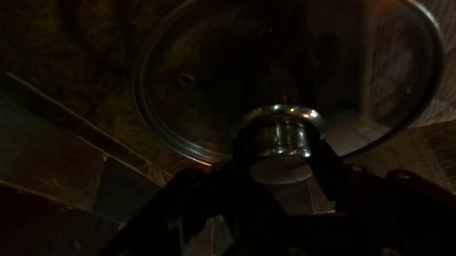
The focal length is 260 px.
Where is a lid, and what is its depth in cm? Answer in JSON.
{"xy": [337, 57], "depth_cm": 15.1}
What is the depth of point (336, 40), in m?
0.14
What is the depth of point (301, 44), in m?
0.15
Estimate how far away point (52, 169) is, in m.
0.17
